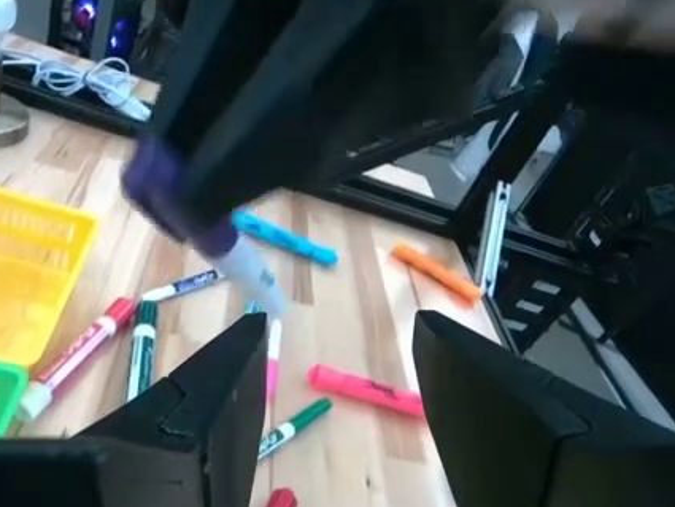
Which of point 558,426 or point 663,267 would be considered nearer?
point 558,426

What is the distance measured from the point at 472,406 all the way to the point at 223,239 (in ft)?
0.23

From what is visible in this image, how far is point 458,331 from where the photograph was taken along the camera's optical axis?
3.76 inches

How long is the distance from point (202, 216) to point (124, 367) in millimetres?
299

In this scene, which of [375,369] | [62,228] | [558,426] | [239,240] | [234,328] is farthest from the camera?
[375,369]

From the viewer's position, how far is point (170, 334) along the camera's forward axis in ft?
1.35

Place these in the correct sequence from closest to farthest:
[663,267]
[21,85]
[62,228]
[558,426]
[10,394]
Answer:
[558,426] < [10,394] < [62,228] < [21,85] < [663,267]

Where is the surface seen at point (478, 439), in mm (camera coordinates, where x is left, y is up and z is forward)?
(-21, -28, 80)

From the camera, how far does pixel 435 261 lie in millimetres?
666

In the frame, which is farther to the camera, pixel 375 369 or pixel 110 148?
pixel 110 148

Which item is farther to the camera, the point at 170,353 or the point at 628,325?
the point at 628,325

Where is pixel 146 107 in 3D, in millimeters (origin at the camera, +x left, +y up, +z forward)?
(251, 192, 656)

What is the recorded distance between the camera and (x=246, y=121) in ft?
0.36

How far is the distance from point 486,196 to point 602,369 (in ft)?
6.46

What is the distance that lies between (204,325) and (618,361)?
7.808 ft

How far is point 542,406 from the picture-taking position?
0.07 metres

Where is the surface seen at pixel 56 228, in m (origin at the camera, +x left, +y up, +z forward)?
(0.224, 0.020, 0.392)

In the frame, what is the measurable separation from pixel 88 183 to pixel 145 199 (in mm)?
459

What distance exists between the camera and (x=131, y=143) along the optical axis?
0.61 metres

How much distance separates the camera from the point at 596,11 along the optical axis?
0.11 meters

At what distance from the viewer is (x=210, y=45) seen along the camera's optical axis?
0.11 m

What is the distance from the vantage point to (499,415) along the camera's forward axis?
73 millimetres

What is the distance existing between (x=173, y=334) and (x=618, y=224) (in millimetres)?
667
